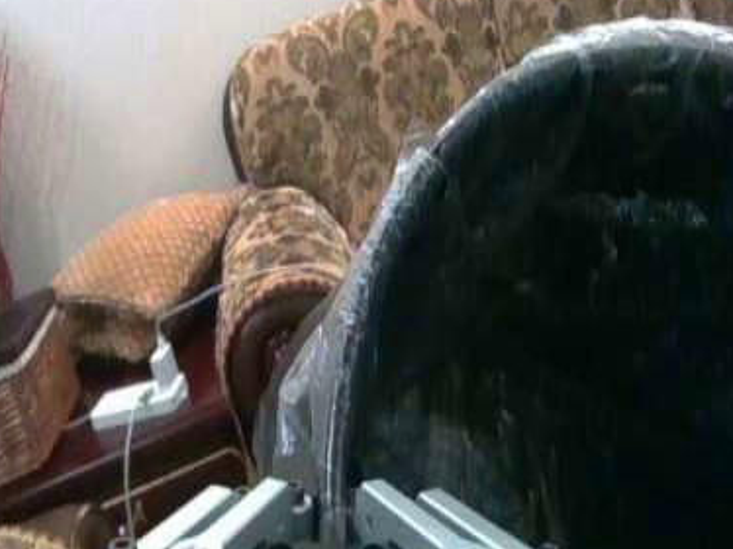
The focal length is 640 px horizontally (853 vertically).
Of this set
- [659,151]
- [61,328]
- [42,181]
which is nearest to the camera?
[659,151]

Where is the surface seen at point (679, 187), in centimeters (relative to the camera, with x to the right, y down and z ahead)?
(13.6, -2.9, 30.2)

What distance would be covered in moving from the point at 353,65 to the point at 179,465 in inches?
35.72

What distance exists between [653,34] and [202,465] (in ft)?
3.97

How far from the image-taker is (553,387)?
1.130 feet

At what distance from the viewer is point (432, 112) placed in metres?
1.75

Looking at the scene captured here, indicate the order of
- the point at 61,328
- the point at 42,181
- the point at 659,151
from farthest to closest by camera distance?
the point at 42,181, the point at 61,328, the point at 659,151

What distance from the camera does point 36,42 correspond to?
1.79 metres

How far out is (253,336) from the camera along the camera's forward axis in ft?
3.93

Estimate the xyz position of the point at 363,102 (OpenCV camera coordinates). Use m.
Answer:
(-0.016, -0.348, 1.732)

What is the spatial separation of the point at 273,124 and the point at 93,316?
60.6 cm

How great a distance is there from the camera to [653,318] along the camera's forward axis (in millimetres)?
327

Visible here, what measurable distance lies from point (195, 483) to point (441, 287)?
1.16 meters

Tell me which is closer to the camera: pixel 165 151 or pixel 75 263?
pixel 75 263

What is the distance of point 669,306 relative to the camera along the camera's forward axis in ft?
1.06

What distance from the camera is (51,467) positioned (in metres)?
1.28

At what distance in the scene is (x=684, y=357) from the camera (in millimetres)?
326

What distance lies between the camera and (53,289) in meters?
1.57

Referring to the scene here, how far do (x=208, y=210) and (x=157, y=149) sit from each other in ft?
1.25

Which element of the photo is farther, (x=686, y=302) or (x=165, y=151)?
(x=165, y=151)

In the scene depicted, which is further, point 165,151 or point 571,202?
point 165,151

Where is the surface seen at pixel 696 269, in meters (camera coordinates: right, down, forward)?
(0.149, -0.002, 0.313)

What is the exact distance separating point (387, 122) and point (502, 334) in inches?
57.05
